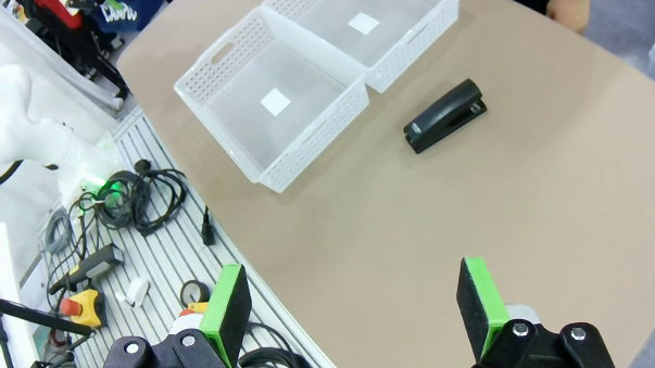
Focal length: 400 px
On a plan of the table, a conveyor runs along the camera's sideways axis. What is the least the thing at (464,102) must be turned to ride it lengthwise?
27°.
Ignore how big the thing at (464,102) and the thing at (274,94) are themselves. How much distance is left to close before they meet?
3.1in.
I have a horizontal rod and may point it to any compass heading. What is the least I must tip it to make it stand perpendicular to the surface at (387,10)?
89°.
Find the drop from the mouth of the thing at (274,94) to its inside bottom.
2.8in.
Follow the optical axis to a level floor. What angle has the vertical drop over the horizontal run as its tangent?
60°.
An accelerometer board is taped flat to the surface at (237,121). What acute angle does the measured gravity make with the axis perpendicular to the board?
1°.
